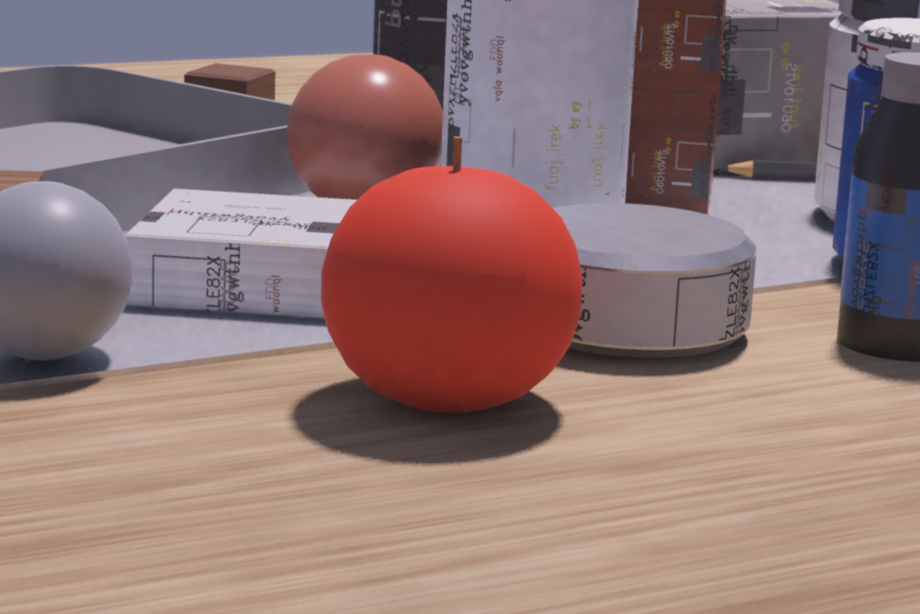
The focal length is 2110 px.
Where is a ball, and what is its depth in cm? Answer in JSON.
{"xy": [362, 126], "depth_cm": 85.0}
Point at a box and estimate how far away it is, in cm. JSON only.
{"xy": [233, 253], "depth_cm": 73.1}
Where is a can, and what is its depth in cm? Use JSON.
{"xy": [659, 280], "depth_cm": 69.6}
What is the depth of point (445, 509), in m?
0.57
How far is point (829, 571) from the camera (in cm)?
54.1
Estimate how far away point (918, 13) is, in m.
0.86
